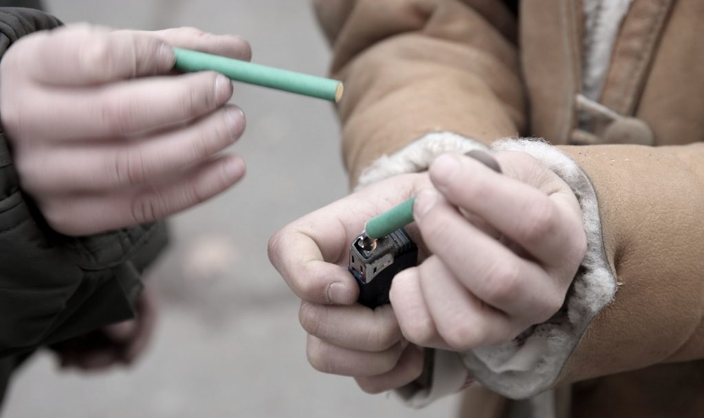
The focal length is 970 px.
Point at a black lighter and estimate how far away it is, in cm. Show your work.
Location: (380, 264)
Edge pixels: (357, 301), (403, 228)
Span in pixels = √((403 - 357)² + (301 - 228)²) = 86 px
Physical span ≈ 3.5 cm
Distance = focal length × physical span / span in pixels = 970 × 3.5 / 86 = 39.5 cm
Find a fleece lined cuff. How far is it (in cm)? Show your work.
Location: (540, 339)
Edge pixels: (493, 145), (537, 392)
Span in pixels = √((537 - 493)² + (392 - 145)²) = 251 px
Physical span ≈ 10.5 cm
Distance = focal length × physical span / span in pixels = 970 × 10.5 / 251 = 40.6 cm
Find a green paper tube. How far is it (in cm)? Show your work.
Location: (259, 75)
Edge pixels: (176, 56), (342, 91)
Span in pixels = √((342 - 176)² + (91 - 56)²) = 170 px
Physical span ≈ 6.5 cm
Distance = focal length × physical span / span in pixels = 970 × 6.5 / 170 = 37.1 cm
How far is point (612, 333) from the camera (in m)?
0.394
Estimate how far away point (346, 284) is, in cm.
38.6
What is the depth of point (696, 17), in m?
0.440
